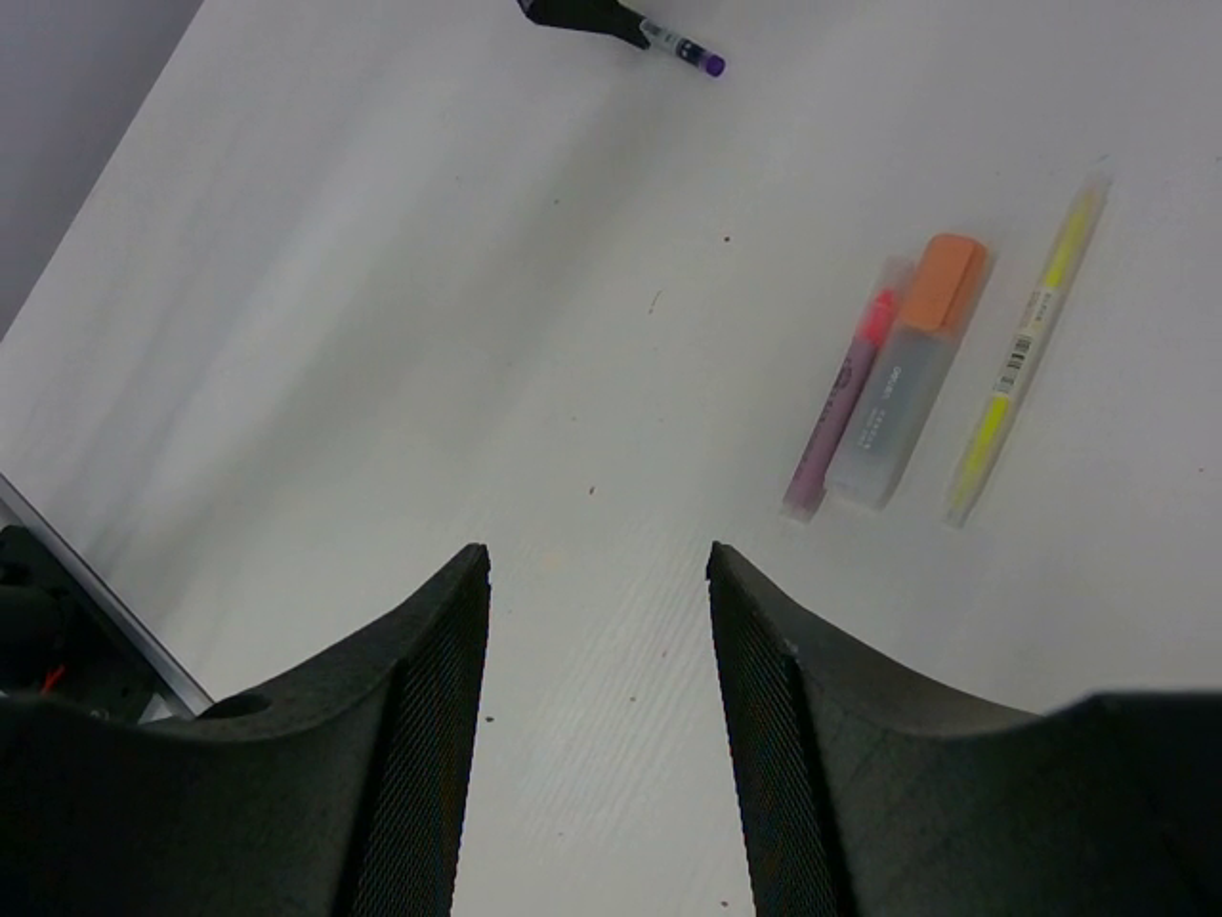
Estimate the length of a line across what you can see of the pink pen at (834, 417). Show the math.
Physical span ≈ 12.1 cm
Edges: (795, 515), (900, 259)
Apparent span = √((900 - 795)² + (515 - 259)²) = 277 px
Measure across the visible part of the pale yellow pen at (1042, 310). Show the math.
Physical span ≈ 15.6 cm
Edges: (951, 524), (1101, 174)
Apparent span = √((1101 - 951)² + (524 - 174)²) = 381 px
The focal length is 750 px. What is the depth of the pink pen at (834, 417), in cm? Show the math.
Distance = focal length · physical span / apparent span = 750 · 12.1 / 277 = 32.8 cm
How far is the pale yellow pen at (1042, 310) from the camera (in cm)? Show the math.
Distance = focal length · physical span / apparent span = 750 · 15.6 / 381 = 30.7 cm
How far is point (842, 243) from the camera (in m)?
0.335
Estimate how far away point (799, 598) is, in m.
0.304
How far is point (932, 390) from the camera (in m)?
0.299
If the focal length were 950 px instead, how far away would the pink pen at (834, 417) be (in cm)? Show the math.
Distance = focal length · physical span / apparent span = 950 · 12.1 / 277 = 41.5 cm
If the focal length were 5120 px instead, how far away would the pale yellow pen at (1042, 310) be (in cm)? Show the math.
Distance = focal length · physical span / apparent span = 5120 · 15.6 / 381 = 209.6 cm
